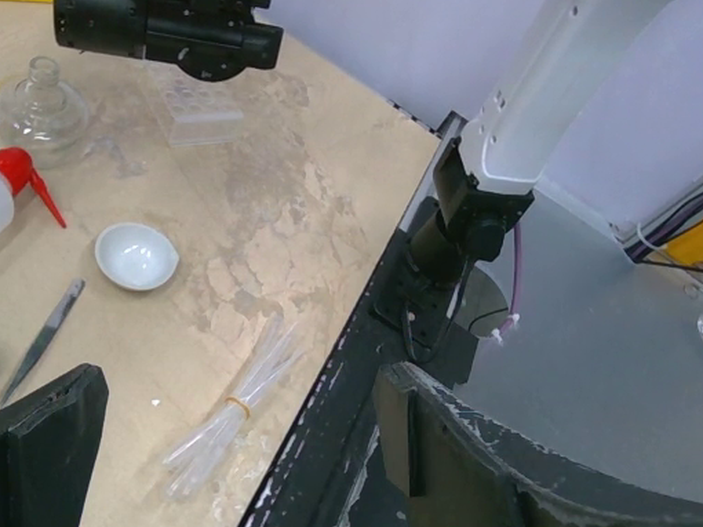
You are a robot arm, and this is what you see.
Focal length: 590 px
- Across the image, toward the tiny white bowl at (135, 251), which way does the red cap at (10, 160) need to go? Left or right?
- right
- quick one: in the image, would the tiny white bowl at (135, 251) go down or up to get to the red cap at (10, 160)?
- up
